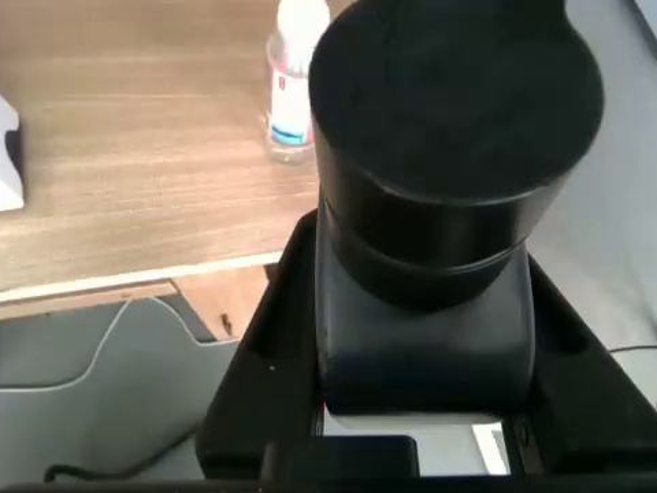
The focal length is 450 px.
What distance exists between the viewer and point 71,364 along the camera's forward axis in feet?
3.460

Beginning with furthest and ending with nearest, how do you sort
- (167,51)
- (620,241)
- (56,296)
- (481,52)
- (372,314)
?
(620,241), (167,51), (56,296), (372,314), (481,52)

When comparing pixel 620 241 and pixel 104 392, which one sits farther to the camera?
pixel 620 241

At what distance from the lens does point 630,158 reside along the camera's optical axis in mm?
1559

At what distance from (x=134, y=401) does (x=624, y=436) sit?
1.154 meters

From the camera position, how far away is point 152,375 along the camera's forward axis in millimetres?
1078

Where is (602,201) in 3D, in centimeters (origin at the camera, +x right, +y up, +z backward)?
(96.5, 15.7, -148.7)

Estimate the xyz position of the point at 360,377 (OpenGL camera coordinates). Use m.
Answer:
(0.006, -0.022, -0.075)

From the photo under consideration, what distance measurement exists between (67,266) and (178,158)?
16.3cm

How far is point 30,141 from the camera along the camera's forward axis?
0.503 m

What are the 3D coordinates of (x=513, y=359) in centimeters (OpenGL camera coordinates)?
(3.1, -1.9, -7.2)

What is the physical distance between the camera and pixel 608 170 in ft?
5.018

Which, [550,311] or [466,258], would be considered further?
[550,311]

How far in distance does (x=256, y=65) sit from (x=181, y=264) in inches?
11.12

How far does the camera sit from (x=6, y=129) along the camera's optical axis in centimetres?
45.6

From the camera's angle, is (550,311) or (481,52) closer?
(481,52)

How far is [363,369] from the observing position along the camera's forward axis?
0.075m

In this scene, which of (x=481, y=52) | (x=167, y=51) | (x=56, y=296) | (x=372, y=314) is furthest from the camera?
(x=167, y=51)

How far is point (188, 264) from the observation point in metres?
0.485

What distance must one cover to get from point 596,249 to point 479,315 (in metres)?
1.610

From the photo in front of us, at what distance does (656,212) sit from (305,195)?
1554 millimetres

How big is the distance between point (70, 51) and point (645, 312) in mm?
1654

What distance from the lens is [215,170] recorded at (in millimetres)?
527
